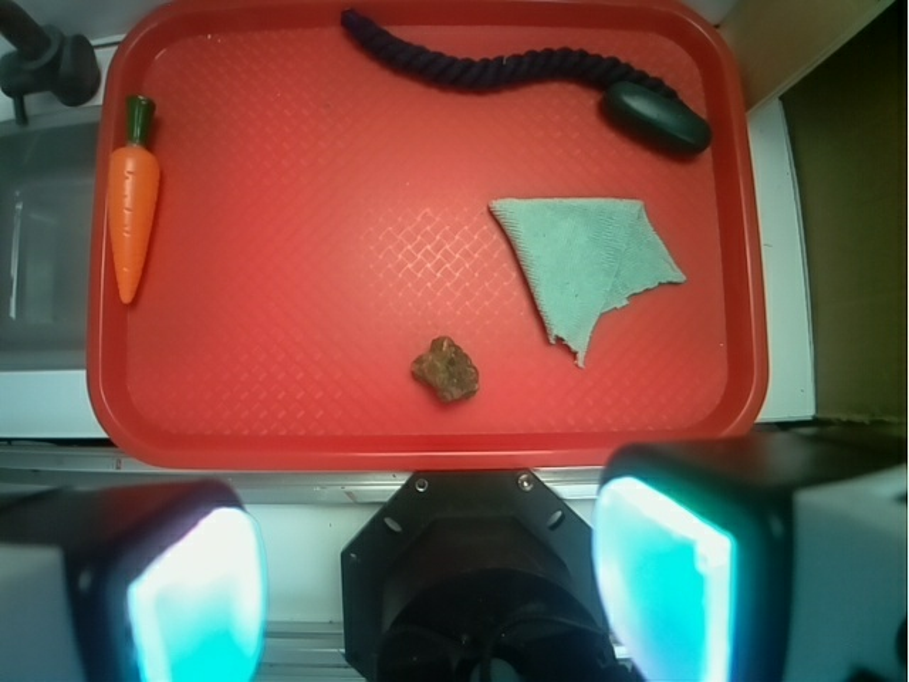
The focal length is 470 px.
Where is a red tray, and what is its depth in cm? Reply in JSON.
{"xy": [284, 426], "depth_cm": 28.0}
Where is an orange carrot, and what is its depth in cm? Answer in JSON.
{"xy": [129, 201], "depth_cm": 26.9}
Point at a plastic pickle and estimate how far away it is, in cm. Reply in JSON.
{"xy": [654, 114], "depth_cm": 27.5}
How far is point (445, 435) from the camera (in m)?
0.281
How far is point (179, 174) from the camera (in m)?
0.286
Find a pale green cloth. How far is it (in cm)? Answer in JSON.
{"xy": [591, 263], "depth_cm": 28.2}
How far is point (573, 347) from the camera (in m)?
0.282
